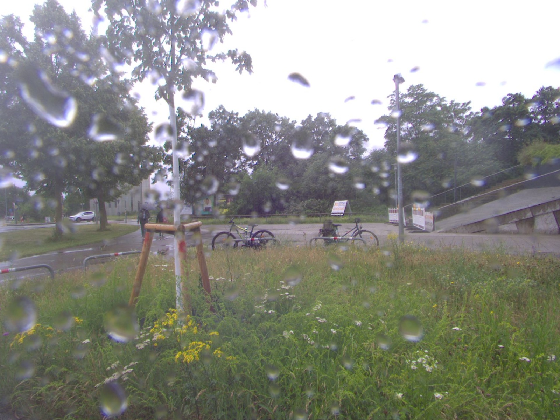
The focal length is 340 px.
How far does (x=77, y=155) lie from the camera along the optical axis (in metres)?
15.5

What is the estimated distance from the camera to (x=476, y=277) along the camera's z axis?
4.97 m

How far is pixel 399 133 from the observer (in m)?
8.68

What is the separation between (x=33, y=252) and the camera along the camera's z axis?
474 inches

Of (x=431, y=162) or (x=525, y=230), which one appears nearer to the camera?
(x=525, y=230)

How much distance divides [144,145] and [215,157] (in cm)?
2035

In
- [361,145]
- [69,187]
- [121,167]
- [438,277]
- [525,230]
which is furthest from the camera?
[361,145]

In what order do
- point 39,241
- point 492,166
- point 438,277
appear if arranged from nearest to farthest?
point 438,277 → point 39,241 → point 492,166

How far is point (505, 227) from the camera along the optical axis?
14.0 m

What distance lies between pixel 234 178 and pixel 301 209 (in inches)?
391

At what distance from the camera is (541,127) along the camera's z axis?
3840cm

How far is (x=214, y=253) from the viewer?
28.3 feet

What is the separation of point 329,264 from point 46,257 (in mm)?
9613

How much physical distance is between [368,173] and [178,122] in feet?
132

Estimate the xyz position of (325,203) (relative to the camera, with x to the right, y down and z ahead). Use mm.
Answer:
(5288, -752, 40561)

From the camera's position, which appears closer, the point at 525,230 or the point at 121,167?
the point at 525,230

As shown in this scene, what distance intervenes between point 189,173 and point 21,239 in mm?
31343

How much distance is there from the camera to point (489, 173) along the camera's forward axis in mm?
35062

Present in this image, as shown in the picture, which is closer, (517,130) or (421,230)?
(421,230)

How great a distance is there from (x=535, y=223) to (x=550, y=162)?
4835 millimetres

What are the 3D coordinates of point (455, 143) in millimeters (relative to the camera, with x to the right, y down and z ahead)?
(19348, -7074, 38919)

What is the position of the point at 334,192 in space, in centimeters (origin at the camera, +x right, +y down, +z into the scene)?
(724, -225, 4615)

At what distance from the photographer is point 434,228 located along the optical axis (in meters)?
16.0
